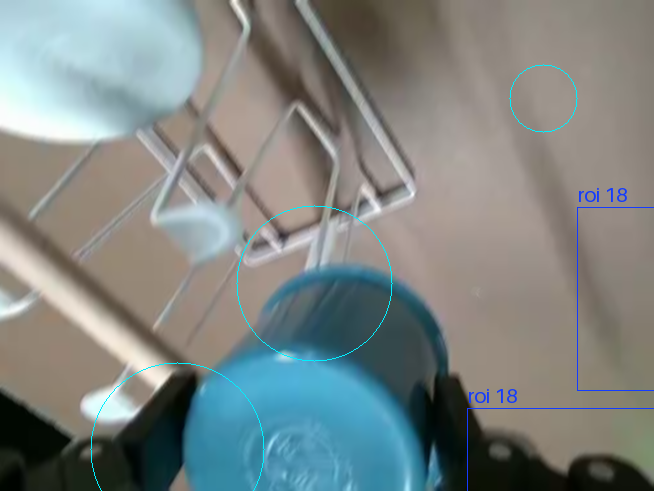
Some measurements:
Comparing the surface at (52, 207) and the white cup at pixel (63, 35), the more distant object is the surface at (52, 207).
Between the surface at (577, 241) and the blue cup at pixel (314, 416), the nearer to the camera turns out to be the blue cup at pixel (314, 416).
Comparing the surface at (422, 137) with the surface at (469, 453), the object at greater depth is the surface at (422, 137).
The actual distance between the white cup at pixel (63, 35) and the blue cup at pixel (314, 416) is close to 10 centimeters.
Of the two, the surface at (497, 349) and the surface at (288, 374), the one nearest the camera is the surface at (288, 374).
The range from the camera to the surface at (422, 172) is 31 centimeters.
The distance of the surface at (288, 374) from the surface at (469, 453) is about 4 centimeters.
